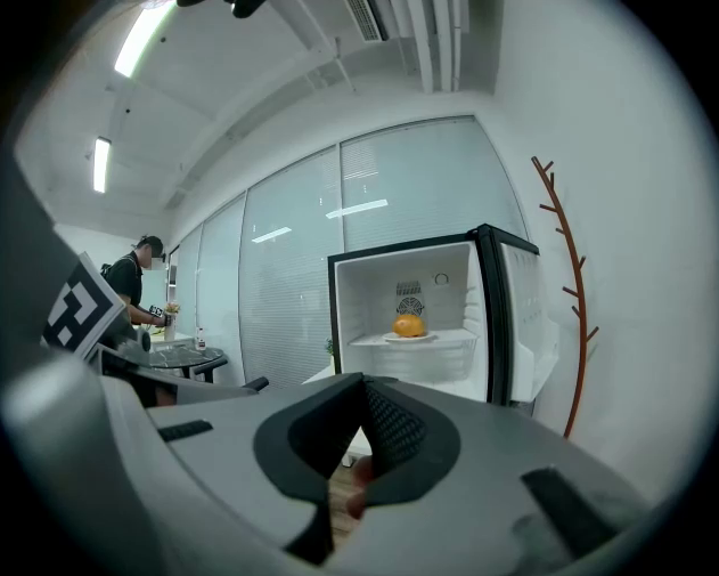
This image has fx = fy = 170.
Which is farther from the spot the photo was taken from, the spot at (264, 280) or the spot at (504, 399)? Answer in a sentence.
From the camera's viewpoint, the farther of the spot at (264, 280) and the spot at (504, 399) is the spot at (264, 280).
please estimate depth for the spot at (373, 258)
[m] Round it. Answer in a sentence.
The spot at (373, 258) lies at roughly 0.4 meters from the camera.
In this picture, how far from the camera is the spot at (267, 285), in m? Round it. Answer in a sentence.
The scene depth at the spot at (267, 285) is 1.3 meters.
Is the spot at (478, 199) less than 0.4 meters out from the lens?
No
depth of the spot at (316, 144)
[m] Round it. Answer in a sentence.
By my estimate, the spot at (316, 144) is 1.2 meters from the camera.
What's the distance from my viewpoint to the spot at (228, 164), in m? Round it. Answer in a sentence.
The range from the camera to the spot at (228, 164) is 1.8 meters.
